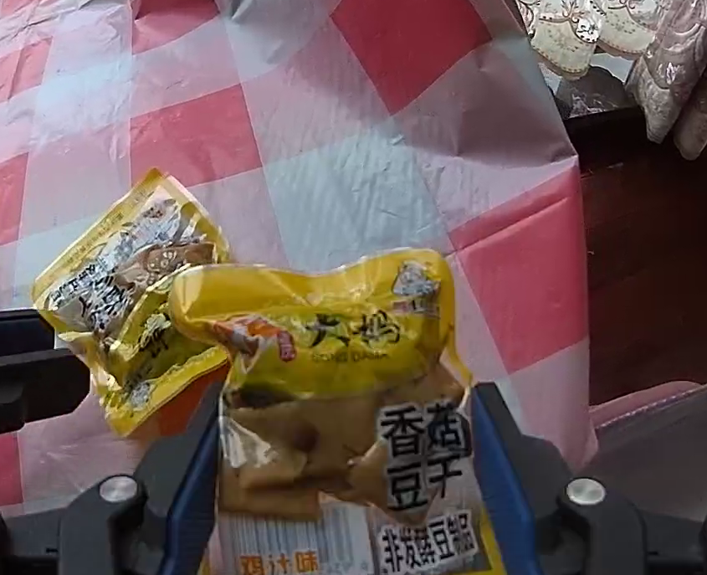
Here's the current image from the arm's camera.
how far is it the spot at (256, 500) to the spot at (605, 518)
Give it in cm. Just about 6.5 cm.
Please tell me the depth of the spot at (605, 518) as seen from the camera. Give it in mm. It's 69 mm away.
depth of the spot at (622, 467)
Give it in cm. Roughly 26.9 cm.
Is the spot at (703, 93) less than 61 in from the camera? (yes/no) yes
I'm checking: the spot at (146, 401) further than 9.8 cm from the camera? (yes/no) yes
